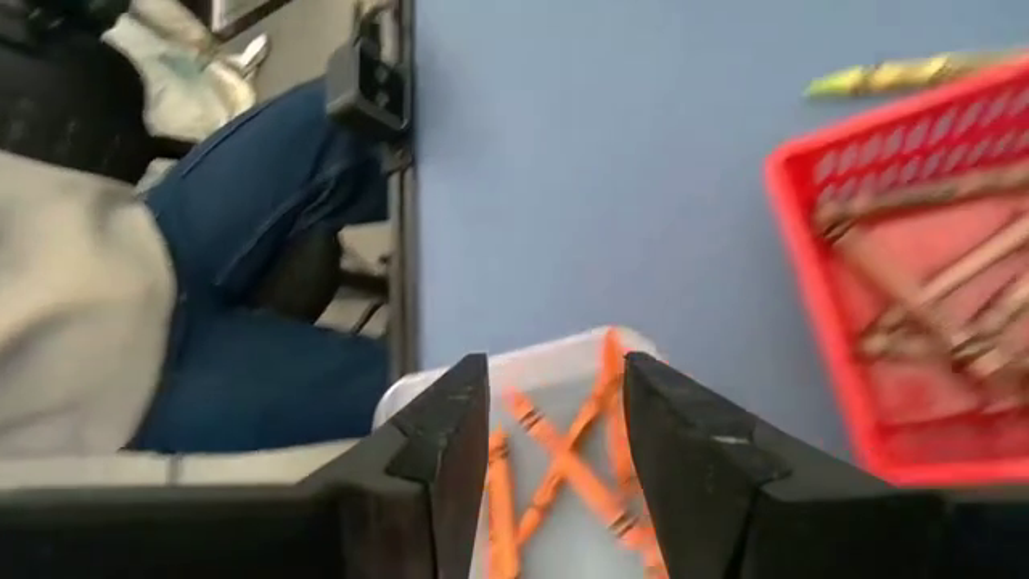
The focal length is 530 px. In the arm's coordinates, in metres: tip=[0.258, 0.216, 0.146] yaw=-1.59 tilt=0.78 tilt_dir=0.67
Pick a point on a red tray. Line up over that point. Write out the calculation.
Red tray: pixel (926, 436)
Going straight down, the gripper lands at: (714, 392)
Error right in the image ≈ 0.072 m
Error up in the image ≈ -0.017 m
Image right, in the arm's axes = (cos(yaw), sin(yaw)) = (cos(-1.59), sin(-1.59)) = (-0.019, -1.000)
Image up, in the arm's axes = (-sin(yaw), cos(yaw)) = (1.000, -0.019)
Move = error right × image right + error up × image up = 0.072 × (-0.019, -1.000) + (-0.017) × (1.000, -0.019) = (-0.018, -0.072) m
Target = tip + move = (0.258, 0.216) + (-0.018, -0.072) = (0.240, 0.144) m
Distance to move = √((-0.018)² + (-0.072)²) = 0.074 m
Lined up already (within 0.02 m)? 0.074 ≥ 0.02, so no
